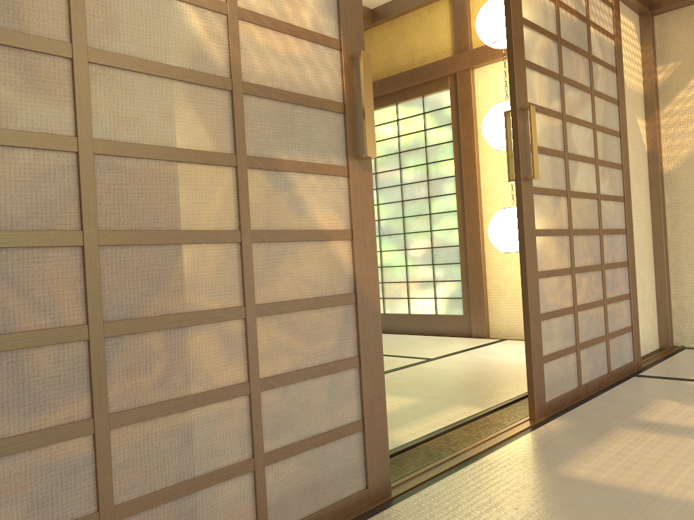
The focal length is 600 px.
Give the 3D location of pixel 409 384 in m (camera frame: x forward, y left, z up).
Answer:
(3.29, -0.34, -0.68)

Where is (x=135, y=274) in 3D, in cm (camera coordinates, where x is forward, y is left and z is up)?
(123, 43, -3)

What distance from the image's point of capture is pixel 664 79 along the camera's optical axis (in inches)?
158

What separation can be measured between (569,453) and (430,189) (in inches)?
140

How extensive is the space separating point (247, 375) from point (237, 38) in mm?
806

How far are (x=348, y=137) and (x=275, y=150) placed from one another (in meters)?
0.27

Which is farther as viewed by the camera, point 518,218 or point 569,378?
point 569,378

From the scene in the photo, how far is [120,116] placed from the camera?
1.23m

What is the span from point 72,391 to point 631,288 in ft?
10.1

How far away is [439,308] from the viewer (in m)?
5.32

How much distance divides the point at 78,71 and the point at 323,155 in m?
0.67

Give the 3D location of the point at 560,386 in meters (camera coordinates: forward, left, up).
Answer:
(2.66, -0.94, -0.56)

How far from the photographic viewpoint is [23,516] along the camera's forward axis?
1.06 metres

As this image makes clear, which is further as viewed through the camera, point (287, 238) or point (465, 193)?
point (465, 193)

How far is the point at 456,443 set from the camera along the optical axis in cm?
224

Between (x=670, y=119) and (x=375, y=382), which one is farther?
(x=670, y=119)

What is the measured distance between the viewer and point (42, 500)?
1.08 meters

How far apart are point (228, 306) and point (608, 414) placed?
1.80m

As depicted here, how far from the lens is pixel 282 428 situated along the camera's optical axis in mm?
1496

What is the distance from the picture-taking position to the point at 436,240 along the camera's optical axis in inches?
209

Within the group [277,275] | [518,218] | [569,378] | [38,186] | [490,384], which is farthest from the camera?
[490,384]

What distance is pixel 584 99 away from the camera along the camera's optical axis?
9.87 ft

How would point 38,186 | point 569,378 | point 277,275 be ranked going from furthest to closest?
point 569,378 > point 277,275 > point 38,186
